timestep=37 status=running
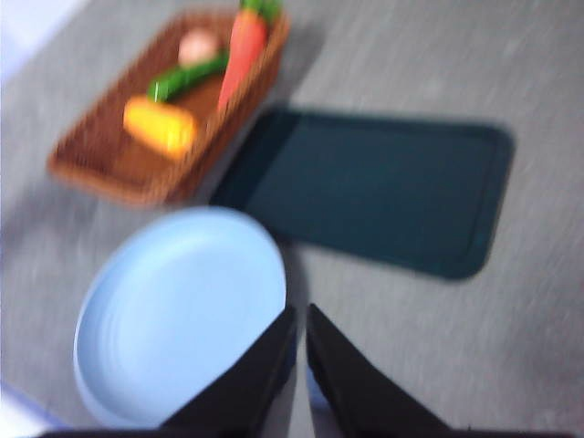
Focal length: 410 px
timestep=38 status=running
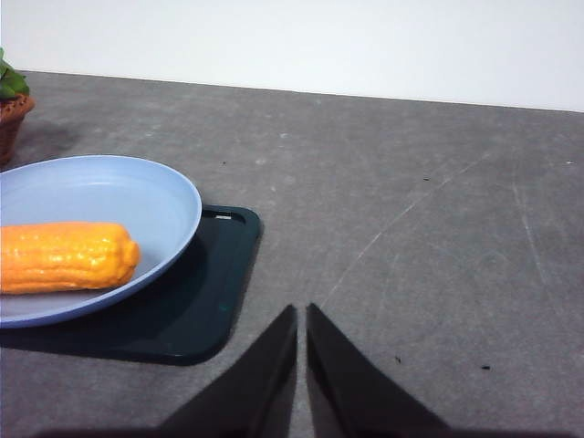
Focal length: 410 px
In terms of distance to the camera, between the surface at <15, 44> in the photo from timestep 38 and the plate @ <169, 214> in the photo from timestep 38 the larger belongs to the surface at <15, 44> in the photo from timestep 38.
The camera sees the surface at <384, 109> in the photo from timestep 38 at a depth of 25.0 inches.
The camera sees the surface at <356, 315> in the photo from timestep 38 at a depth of 11.0 inches.
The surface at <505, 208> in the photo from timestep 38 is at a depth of 15.9 inches.
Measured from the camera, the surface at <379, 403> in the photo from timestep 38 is 2.8 inches away.
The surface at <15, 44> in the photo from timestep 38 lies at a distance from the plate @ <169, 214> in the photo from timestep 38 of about 22.2 inches.
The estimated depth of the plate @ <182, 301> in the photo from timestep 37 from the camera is 15.2 inches.
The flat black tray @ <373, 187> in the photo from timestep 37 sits 15.0 inches from the camera.
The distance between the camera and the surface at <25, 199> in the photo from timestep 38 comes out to 14.0 inches.
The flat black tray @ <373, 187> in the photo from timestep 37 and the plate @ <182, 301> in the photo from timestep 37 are 8.2 inches apart.
